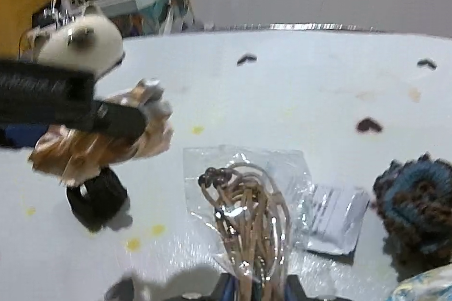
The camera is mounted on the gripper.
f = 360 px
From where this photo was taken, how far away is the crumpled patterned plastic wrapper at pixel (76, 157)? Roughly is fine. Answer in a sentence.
From the lens, the crumpled patterned plastic wrapper at pixel (76, 157) is about 18 cm away.
